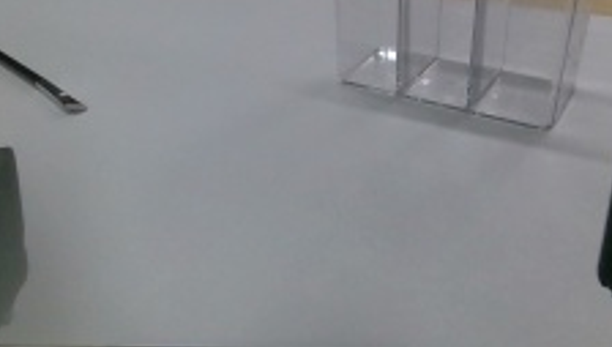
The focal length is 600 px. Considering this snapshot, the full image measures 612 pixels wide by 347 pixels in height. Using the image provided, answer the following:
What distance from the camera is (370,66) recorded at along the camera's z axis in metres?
0.35

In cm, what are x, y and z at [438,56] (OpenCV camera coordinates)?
(7.1, -6.4, 32.3)

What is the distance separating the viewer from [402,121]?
331mm

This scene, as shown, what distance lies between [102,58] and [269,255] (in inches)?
9.79

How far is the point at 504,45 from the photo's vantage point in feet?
0.98

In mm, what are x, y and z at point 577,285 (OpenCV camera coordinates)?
(99, 41, 231)

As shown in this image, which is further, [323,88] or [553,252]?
[323,88]

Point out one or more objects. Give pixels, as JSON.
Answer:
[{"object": "clear three-compartment organizer", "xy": [463, 6]}]

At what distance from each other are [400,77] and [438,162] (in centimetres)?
6.9

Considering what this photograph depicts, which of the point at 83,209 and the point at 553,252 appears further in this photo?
the point at 83,209

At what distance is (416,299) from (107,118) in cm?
21.7

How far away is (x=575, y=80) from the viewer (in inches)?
13.36

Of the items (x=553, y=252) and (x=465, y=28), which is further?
(x=465, y=28)

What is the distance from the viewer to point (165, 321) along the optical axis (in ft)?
0.74

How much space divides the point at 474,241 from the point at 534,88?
0.10 m

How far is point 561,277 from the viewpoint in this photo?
23.5 centimetres

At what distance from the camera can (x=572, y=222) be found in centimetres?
25.8

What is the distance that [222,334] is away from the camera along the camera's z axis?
0.22m
